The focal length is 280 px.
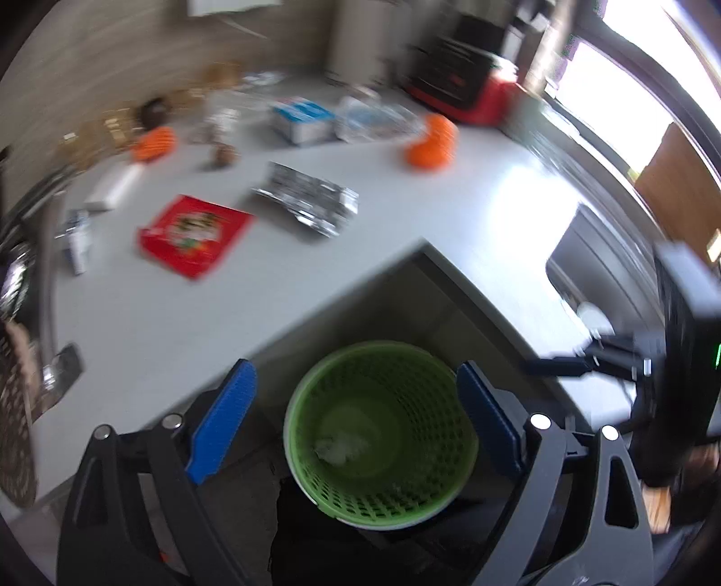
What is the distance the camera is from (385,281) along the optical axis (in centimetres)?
29.1

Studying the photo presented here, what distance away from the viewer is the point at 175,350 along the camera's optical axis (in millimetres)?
194

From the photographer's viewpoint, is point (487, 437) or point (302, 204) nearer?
point (487, 437)

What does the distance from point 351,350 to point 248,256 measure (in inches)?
7.61

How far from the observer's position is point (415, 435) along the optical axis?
0.51 meters

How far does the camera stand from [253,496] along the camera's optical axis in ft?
2.33

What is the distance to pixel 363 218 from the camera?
0.29m

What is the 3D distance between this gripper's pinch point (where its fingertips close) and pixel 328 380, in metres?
0.29

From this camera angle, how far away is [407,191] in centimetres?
33.1

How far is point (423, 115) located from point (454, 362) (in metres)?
0.49

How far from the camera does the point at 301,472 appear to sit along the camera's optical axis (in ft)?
0.95

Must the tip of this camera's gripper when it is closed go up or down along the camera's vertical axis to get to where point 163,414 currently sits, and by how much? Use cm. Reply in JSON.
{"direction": "down", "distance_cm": 6.0}

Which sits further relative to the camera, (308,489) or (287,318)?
(308,489)

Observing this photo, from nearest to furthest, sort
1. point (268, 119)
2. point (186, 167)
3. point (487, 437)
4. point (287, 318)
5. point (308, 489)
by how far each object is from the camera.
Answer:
point (487, 437) → point (287, 318) → point (308, 489) → point (186, 167) → point (268, 119)

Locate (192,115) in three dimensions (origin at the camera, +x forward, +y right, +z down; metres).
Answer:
(0.408, -0.333, -0.366)

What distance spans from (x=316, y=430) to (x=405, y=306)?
1.084 feet

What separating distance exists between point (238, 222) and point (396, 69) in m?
0.60

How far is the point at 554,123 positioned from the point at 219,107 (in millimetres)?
722

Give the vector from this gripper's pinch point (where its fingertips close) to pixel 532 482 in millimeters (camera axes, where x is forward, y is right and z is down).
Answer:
(-84, 44, 11)

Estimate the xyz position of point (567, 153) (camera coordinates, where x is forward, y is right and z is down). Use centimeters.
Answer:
(47.0, 52.2, -34.7)

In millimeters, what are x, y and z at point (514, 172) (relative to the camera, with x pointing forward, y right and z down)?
(426, 299, -229)

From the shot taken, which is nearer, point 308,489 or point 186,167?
point 308,489

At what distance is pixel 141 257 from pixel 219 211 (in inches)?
4.05

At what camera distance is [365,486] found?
1.478 ft

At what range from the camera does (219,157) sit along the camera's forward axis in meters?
0.30

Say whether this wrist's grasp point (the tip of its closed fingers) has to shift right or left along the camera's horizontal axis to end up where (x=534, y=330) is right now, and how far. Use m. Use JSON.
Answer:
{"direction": "right", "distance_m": 0.191}

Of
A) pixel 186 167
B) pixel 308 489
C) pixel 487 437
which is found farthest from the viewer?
pixel 186 167
